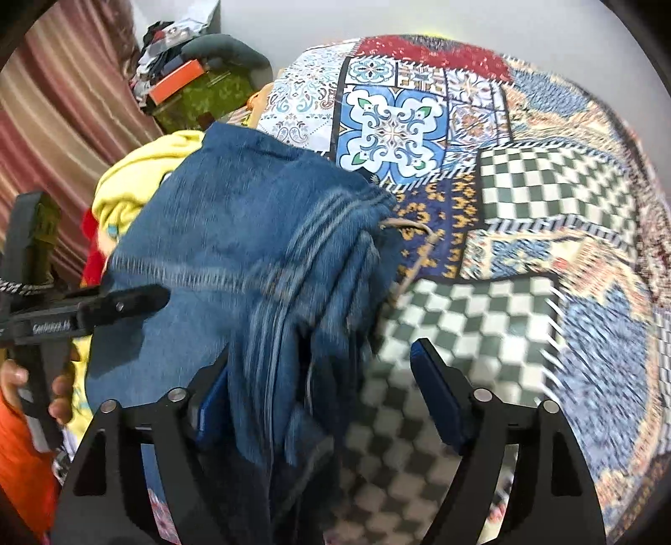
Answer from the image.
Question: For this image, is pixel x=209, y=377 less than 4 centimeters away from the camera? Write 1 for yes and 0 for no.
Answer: 0

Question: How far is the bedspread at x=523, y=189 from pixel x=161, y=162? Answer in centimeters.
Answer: 36.4

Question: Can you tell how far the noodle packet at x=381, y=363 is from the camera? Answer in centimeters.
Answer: not visible

